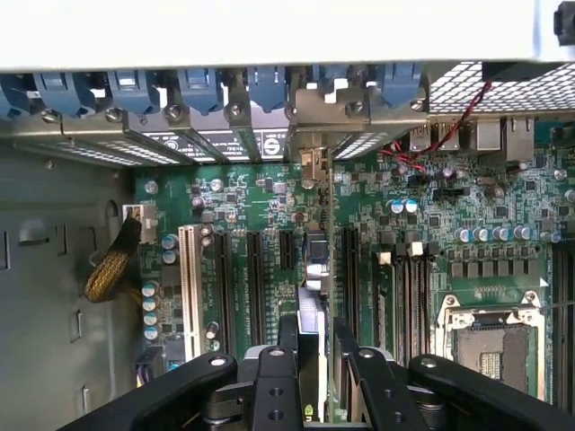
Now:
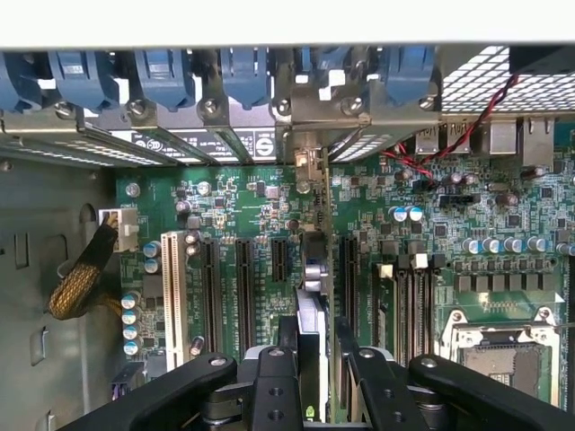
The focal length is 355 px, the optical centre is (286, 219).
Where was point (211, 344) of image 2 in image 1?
[225, 329]
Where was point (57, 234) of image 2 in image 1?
[88, 227]
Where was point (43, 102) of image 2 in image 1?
[96, 108]
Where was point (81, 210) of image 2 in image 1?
[106, 206]
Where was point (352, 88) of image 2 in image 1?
[354, 93]
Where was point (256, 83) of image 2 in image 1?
[276, 90]
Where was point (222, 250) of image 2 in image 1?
[234, 242]
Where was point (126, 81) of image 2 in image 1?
[165, 89]
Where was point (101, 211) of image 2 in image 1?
[124, 206]
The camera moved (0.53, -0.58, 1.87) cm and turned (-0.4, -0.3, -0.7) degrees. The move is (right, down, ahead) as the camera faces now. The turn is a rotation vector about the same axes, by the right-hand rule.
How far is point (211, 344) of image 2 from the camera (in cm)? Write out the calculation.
In image 1: (225, 329)
Lens distortion: small
Corrected for the turn = (225, 329) rotated by (0.4, 0.3, 0.7) degrees = (226, 325)
Disparity in y = 325 - 344 = -19 px
Pixels from centre = 325 - 219 = 106 px
Depth = (focal length × move down - pixels from centre × move ahead) / disparity = (355 × (-0.58) - 106 × 1.87) / (-19) = (-205.9 - 198.22) / (-19) = -404.12 / (-19) = 21.3 cm
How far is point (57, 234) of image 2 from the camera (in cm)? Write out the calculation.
In image 1: (88, 227)
Lens distortion: small
Corrected for the turn = (88, 227) rotated by (0.4, 0.3, 0.7) degrees = (90, 222)
Disparity in x = 90 - 57 = 33 px
Pixels from centre = 90 - 286 = -196 px
Depth = (focal length × move right - pixels from centre × move ahead) / disparity = (355 × 0.53 - (-196) × 1.87) / 33 = (188.15 - (-366.52)) / 33 = 554.67 / 33 = 16.8 cm
